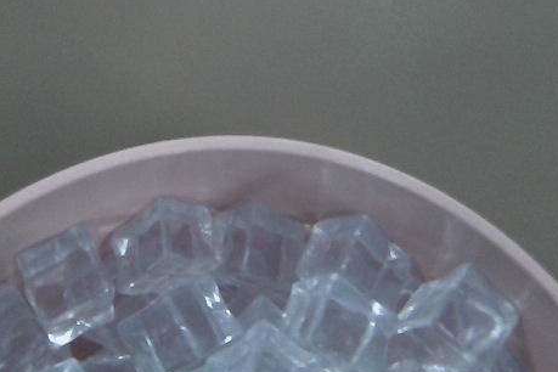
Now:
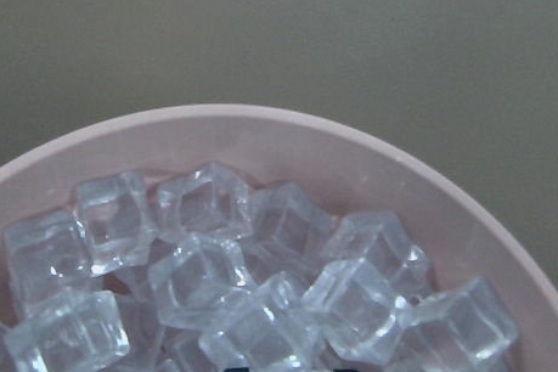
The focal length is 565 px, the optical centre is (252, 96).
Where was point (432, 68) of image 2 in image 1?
[482, 63]
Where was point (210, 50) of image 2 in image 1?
[250, 44]
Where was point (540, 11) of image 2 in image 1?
out of view
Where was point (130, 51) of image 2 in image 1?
[168, 46]
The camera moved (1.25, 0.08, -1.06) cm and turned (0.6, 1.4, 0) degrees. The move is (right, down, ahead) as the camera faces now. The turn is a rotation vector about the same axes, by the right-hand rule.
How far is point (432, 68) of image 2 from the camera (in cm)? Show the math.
Match in image 1: (482, 63)
Lens distortion: small
Corrected for the turn = (482, 63) rotated by (-0.6, -1.4, 0) degrees = (466, 69)
Shift in x = 466 - 432 = 34 px
Pixels from centre = 466 - 252 = 214 px
Depth = (focal length · move right - pixels from centre · move ahead) / shift = (565 · 1.25 - 214 · (-1.06)) / 34 = (706.25 - (-226.84)) / 34 = 933.09 / 34 = 27.4 cm
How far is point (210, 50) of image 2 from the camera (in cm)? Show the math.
Match in image 1: (250, 44)
Lens distortion: small
Corrected for the turn = (250, 44) rotated by (-0.6, -1.4, 0) degrees = (236, 50)
Shift in x = 236 - 210 = 26 px
Pixels from centre = 236 - 252 = -16 px
Depth = (focal length · move right - pixels from centre · move ahead) / shift = (565 · 1.25 - (-16) · (-1.06)) / 26 = (706.25 - 16.96) / 26 = 689.29 / 26 = 26.5 cm
